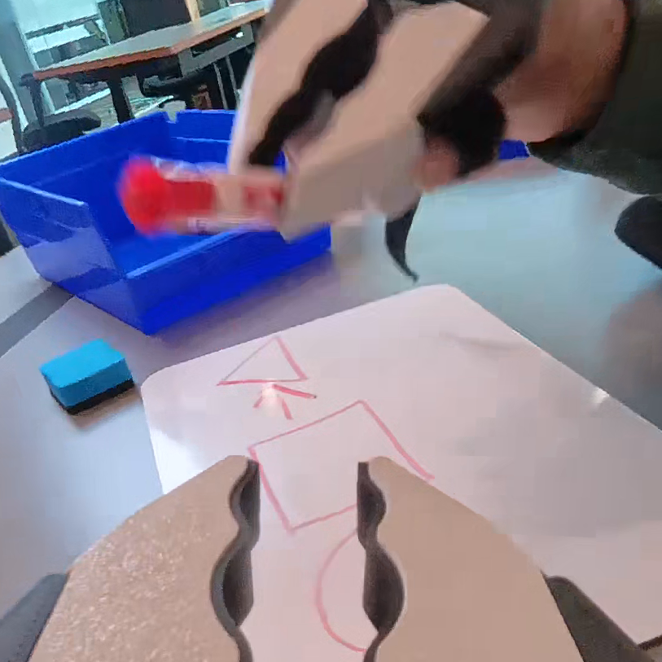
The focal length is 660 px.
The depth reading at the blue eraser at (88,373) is 0.43 meters.
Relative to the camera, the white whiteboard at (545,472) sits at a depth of 0.30 meters.
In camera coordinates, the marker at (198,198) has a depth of 0.22 meters.
